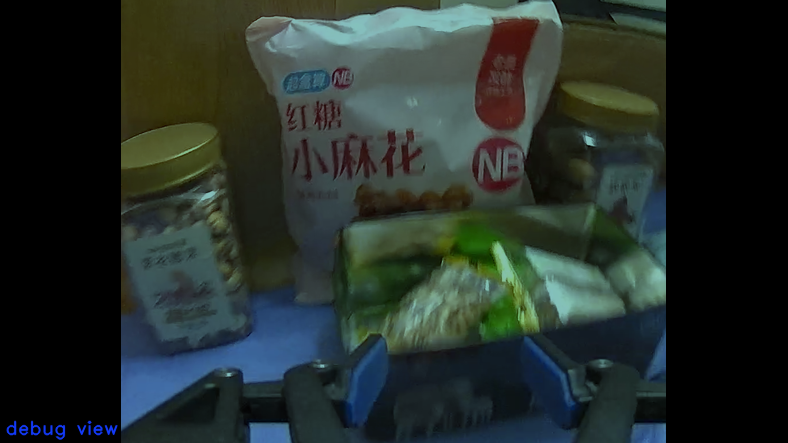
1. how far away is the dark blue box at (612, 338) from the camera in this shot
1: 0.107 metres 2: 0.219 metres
2
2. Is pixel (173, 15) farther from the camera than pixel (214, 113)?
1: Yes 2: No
2
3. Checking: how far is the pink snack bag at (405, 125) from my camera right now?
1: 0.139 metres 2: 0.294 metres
2
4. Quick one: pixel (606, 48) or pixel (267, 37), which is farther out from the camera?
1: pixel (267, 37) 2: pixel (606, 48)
2
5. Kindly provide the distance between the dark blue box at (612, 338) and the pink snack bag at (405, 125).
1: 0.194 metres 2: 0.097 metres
1
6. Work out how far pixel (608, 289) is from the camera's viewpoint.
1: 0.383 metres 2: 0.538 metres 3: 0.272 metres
3
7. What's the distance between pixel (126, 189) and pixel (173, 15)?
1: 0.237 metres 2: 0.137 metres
2
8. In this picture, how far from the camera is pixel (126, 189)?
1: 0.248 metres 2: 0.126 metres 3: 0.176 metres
1
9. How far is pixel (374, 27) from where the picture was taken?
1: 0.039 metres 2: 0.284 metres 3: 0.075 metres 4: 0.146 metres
2
